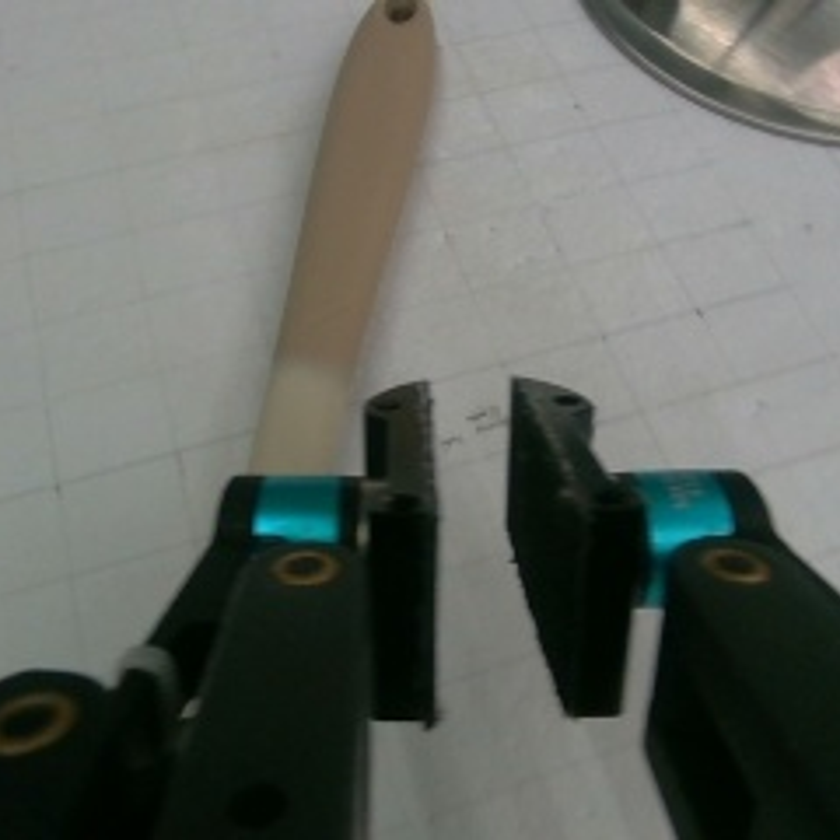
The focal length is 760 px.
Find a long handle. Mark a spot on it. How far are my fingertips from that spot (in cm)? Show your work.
Where the fingertips would meet: at (452, 463), depth: about 11.2 cm
Long handle: at (383, 85), depth: about 17.7 cm
Ahead = object depth - fingertip depth = 17.7 - 11.2 = 6.5 cm
Right of the fingertips: about -1.1 cm
Down from the fingertips: about -8.4 cm
Total distance = sqrt(ahead^2 + right^2 + down^2) = sqrt(6.5^2 + (-1.1)^2 + (-8.4)^2) = 10.7 cm
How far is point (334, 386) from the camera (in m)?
0.157
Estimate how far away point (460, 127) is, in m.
0.194
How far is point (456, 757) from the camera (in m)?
0.131
